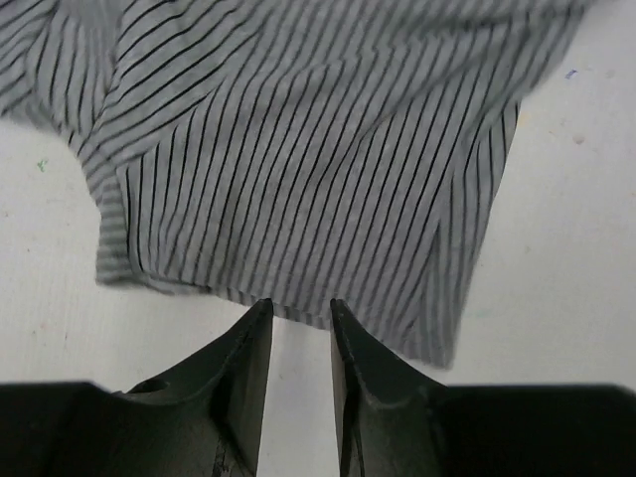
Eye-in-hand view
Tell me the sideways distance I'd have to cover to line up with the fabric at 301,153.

Left 0.1 inches

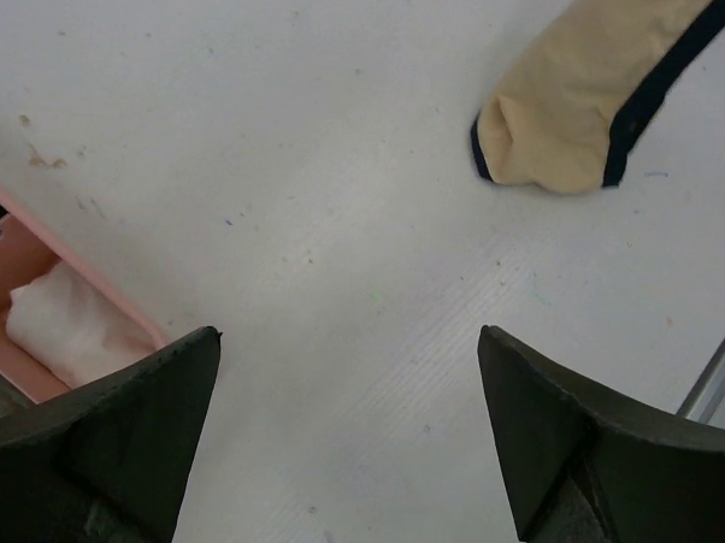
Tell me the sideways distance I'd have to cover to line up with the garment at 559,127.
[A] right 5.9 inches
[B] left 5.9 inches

[A]

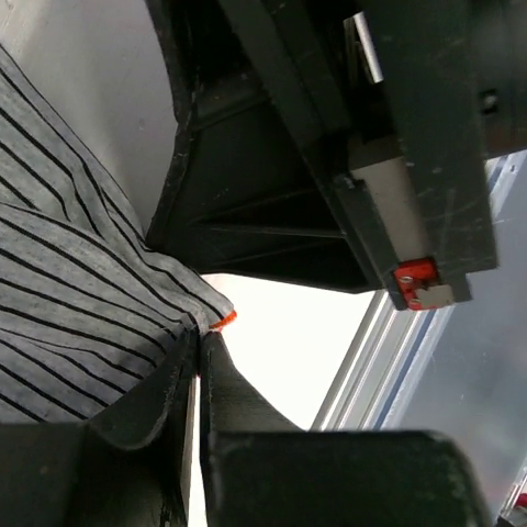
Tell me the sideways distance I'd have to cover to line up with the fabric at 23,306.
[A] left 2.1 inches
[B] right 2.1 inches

[A]

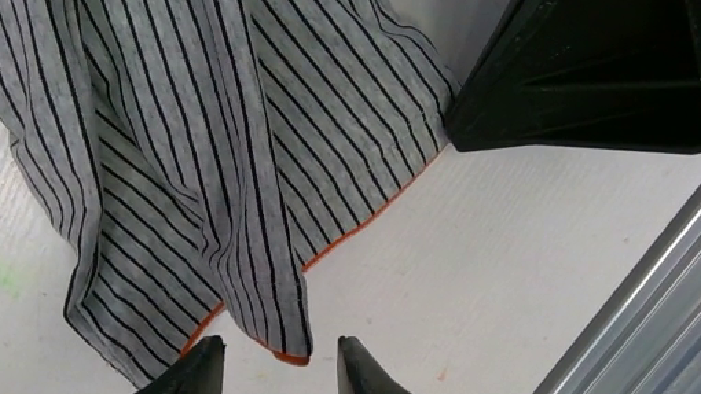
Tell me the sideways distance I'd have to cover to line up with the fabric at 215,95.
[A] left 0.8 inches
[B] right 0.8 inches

[A]

